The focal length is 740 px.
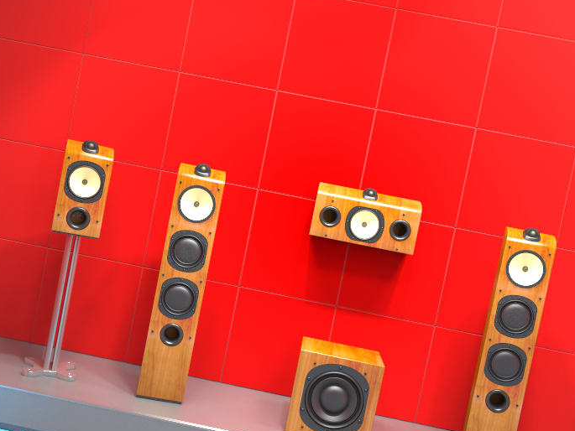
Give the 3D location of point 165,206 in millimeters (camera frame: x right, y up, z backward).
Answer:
(-615, 44, -3761)

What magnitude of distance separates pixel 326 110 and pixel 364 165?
33cm

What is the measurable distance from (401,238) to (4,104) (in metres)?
2.11

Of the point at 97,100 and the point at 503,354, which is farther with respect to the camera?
the point at 97,100

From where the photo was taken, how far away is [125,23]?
3.77 meters

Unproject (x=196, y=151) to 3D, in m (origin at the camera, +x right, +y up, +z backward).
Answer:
(-0.46, 0.32, -3.76)

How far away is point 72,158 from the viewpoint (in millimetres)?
3205

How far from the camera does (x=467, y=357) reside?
3682 mm

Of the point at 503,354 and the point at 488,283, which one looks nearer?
the point at 503,354

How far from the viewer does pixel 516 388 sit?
3.14 meters

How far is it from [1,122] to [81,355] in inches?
49.4

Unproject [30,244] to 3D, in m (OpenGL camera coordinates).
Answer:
(-1.31, -0.15, -3.80)

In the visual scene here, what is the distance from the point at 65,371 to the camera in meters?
3.30

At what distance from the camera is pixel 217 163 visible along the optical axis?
3748 millimetres

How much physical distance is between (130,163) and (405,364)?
67.4 inches

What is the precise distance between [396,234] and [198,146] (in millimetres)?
1084

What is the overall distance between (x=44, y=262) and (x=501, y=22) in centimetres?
258

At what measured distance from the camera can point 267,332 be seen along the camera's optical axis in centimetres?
373

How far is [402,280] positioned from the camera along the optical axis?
3.70 meters

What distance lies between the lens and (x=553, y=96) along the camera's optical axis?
367 cm

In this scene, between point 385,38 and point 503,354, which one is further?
point 385,38
